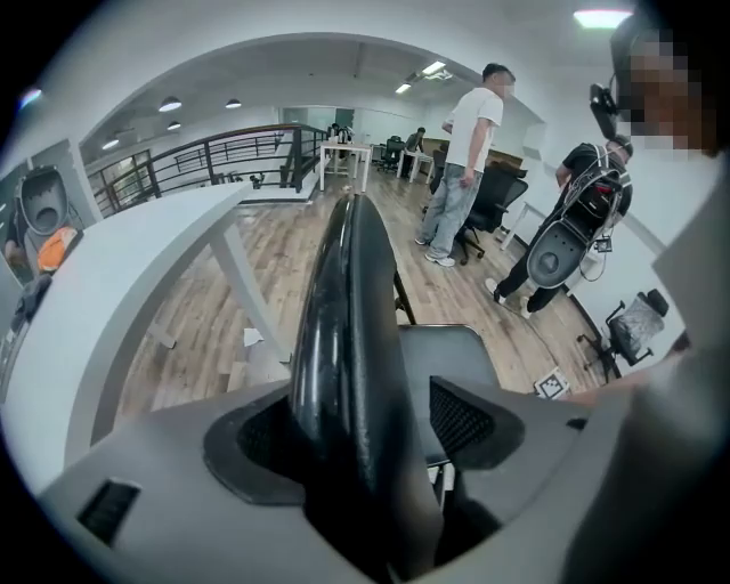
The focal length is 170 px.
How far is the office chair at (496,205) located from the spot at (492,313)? approx. 97.5 centimetres
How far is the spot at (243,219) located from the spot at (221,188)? approx. 209.5 centimetres
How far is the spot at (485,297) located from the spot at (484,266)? approx. 58.1 centimetres
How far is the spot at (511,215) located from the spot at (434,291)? approx. 311.1 centimetres
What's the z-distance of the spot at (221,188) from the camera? approx. 25.9 centimetres
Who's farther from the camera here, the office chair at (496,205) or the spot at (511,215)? the spot at (511,215)
